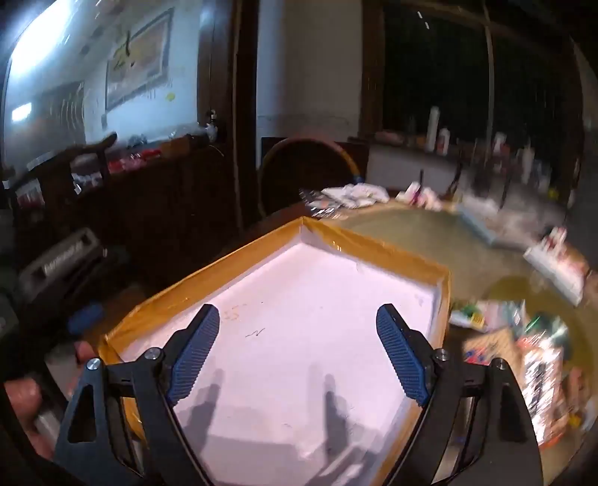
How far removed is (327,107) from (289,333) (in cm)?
144.7

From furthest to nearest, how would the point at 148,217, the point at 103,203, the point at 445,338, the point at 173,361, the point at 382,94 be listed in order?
1. the point at 382,94
2. the point at 148,217
3. the point at 103,203
4. the point at 445,338
5. the point at 173,361

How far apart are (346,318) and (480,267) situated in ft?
0.977

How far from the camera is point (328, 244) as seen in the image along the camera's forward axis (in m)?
0.308

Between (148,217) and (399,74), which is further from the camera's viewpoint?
(399,74)

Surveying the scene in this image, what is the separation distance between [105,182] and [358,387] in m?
0.952

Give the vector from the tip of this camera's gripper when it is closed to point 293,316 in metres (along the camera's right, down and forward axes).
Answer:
(-0.004, 0.036, 0.103)

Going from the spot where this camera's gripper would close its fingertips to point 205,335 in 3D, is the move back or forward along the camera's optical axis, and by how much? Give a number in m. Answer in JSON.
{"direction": "back", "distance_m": 0.039}

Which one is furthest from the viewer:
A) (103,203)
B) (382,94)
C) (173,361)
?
(382,94)

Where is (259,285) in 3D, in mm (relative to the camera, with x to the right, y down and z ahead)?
(-43, 45, 263)

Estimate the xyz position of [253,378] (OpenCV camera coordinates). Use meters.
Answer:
(-0.037, 0.115, 0.175)

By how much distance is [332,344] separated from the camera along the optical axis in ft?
0.674

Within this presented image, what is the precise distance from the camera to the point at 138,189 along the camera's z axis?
75.7cm

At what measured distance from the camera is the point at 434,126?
1032mm

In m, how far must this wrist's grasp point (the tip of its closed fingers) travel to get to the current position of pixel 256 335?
0.104

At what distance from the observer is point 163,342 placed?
0.190 m

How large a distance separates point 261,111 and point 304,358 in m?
1.616

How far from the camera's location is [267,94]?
1.310 m

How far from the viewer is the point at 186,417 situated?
13.6 cm

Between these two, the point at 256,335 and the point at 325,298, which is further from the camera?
the point at 325,298

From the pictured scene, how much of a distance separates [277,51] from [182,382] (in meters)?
1.685

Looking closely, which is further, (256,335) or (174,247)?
(174,247)

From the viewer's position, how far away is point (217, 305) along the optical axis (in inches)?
9.26

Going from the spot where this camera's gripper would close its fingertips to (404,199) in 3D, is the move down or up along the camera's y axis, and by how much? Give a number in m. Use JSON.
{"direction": "up", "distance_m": 0.153}

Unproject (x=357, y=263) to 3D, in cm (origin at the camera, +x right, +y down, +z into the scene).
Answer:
(8.0, 2.2, 29.3)

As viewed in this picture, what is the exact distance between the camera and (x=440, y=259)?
344 millimetres

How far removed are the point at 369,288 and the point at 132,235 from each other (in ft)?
3.042
